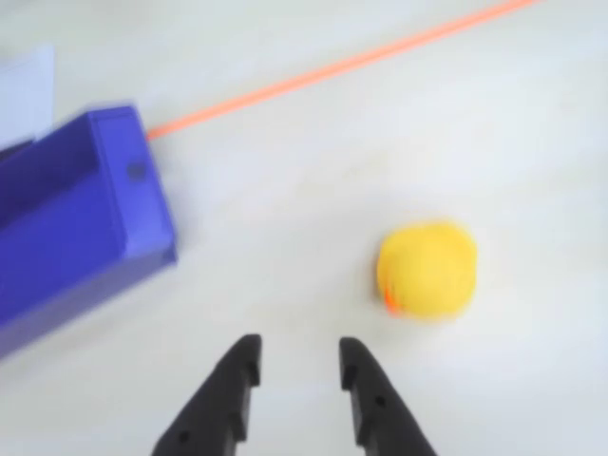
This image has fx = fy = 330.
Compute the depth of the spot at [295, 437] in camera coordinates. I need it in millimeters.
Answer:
188 mm
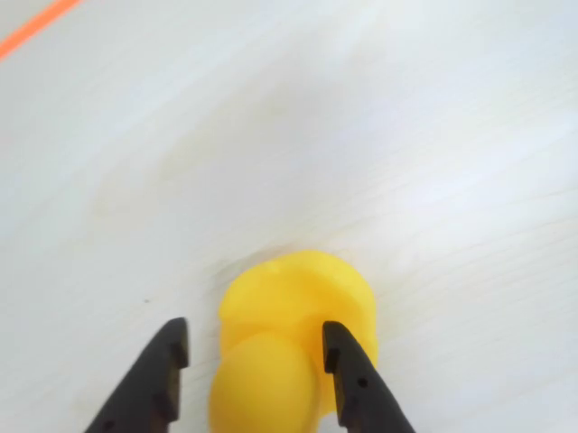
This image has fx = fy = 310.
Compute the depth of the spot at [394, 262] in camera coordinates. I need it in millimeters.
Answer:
132 mm
